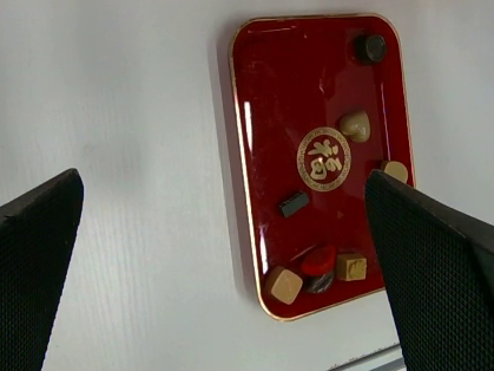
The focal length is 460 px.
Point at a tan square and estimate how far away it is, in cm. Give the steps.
Pixel: (351, 264)
Opposite edges: (336, 267), (366, 267)
Span in the image = 366 − 336 = 30 px
Physical span ≈ 2.6 cm
Depth = focal length × physical span ÷ span in the image = 460 × 2.6 ÷ 30 = 39.9 cm
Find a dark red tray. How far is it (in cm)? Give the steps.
Pixel: (298, 78)
Opposite edges: (310, 16), (343, 302)
Span in the image = √((343 − 310)² + (302 − 16)²) = 288 px
Physical span ≈ 24.0 cm
Depth = focal length × physical span ÷ span in the image = 460 × 24.0 ÷ 288 = 38.3 cm
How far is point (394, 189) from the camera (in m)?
0.126
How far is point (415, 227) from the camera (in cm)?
11.0
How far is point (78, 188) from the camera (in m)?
0.148
